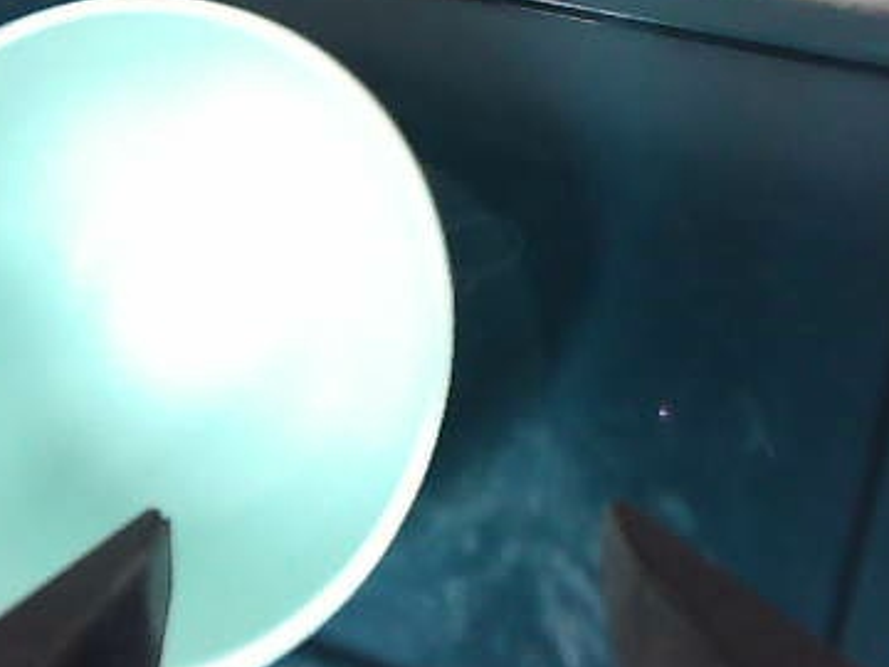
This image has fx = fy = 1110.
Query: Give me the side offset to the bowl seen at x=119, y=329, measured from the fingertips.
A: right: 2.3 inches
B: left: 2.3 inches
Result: B
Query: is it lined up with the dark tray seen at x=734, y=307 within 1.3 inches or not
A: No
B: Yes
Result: A
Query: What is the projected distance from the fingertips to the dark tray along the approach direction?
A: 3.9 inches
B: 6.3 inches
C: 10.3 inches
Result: A
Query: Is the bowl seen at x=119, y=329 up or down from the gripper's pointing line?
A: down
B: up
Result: A
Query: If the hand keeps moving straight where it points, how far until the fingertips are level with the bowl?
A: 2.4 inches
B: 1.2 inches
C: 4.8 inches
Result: C
